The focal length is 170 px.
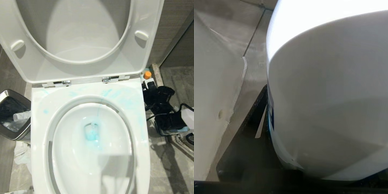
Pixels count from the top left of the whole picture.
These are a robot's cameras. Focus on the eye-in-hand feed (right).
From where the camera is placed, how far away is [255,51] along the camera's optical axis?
37.6 cm

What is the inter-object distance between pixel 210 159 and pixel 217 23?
0.288 meters

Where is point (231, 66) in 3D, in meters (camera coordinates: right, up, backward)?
(-0.121, 0.061, -0.349)

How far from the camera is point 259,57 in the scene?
373 millimetres

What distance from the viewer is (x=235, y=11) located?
39.9 centimetres

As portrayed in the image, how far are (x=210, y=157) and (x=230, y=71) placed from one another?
164mm

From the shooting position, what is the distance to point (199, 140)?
285 millimetres

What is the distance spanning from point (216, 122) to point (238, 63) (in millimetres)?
128

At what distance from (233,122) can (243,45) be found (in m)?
0.169

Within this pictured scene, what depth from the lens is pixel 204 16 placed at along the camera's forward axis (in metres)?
0.385

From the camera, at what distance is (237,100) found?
1.135ft

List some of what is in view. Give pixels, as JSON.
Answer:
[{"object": "white rounded bottle", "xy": [361, 80]}]

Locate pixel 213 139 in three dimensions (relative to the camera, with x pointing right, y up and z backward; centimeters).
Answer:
(-13.7, -7.5, -30.5)

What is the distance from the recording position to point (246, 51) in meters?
0.373

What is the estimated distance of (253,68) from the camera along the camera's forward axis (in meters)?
0.366
